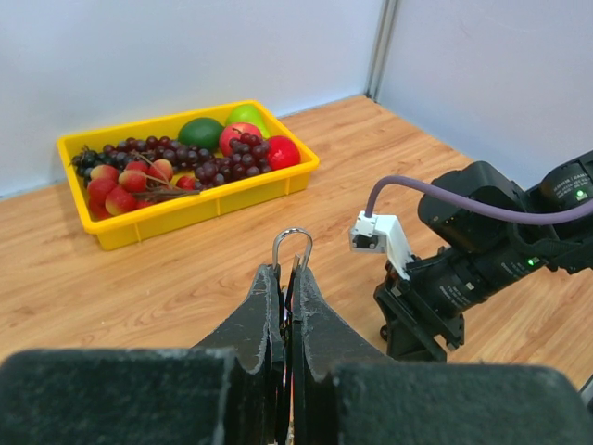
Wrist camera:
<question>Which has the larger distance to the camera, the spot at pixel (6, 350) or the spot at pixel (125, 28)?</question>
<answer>The spot at pixel (125, 28), by depth.</answer>
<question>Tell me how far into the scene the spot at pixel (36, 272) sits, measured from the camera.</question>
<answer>About 52.9 cm.</answer>
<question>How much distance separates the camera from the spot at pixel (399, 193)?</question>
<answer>Its depth is about 72.7 cm.</answer>
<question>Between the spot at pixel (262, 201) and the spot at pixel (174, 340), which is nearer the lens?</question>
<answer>The spot at pixel (174, 340), by the look of it.</answer>
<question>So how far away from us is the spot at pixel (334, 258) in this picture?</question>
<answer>Approximately 59.7 cm.</answer>
